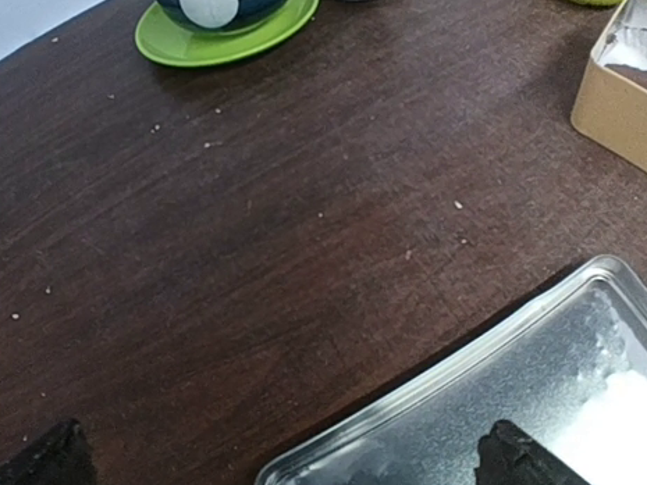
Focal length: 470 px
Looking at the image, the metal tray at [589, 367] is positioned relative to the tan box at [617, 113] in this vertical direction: down.
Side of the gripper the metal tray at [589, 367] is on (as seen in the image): right
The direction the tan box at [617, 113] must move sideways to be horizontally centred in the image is left.
